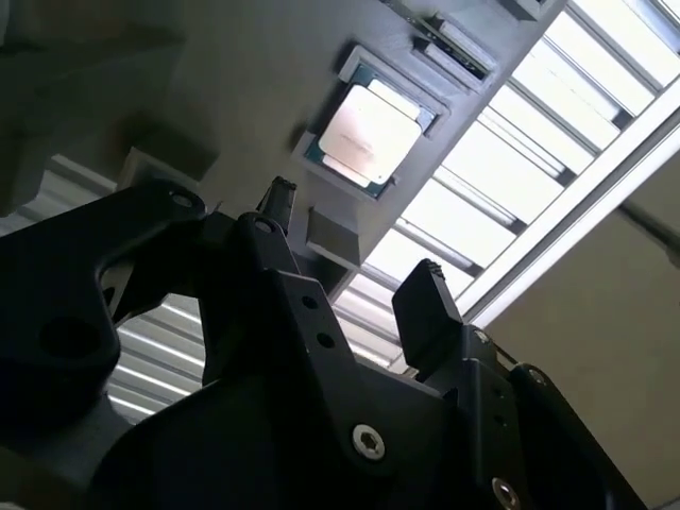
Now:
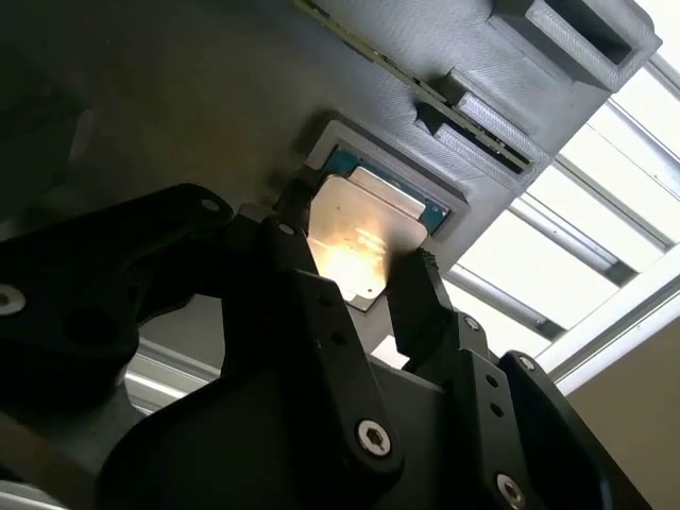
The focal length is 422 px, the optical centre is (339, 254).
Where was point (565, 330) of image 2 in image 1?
[526, 226]
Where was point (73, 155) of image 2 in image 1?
[174, 74]
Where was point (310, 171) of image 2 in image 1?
[340, 85]
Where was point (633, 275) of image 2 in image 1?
[575, 178]
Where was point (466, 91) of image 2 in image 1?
[445, 20]
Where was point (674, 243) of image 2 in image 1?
[600, 151]
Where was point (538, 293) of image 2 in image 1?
[504, 193]
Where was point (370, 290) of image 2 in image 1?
[380, 176]
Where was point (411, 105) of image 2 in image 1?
[410, 39]
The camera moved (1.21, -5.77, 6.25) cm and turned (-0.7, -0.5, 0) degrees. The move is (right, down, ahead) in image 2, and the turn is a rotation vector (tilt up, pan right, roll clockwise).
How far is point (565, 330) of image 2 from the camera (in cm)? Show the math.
In image 1: (526, 226)
Lens distortion: small
Without the rotation = (526, 226) rotated by (0.7, 0.5, 0) degrees = (531, 221)
Parallax in y = 221 - 330 = -109 px
Pixels from centre = 221 - 254 = -33 px
Depth = (focal length × move down - pixels from centre × move ahead) / parallax = (422 × (-5.77) - (-33) × 6.25) / (-109) = (-2434.94 - (-206.25)) / (-109) = -2228.69 / (-109) = 20.4 cm
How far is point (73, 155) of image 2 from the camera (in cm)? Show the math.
In image 1: (174, 74)
Lens distortion: small
Without the rotation = (174, 74) rotated by (0.7, 0.5, 0) degrees = (177, 68)
Parallax in x = 177 - 73 = 104 px
Pixels from centre = 177 - 339 = -162 px
Depth = (focal length × move right - pixels from centre × move ahead) / parallax = (422 × 1.21 - (-162) × 6.25) / 104 = (510.62 - (-1012.5)) / 104 = 1523.12 / 104 = 14.6 cm
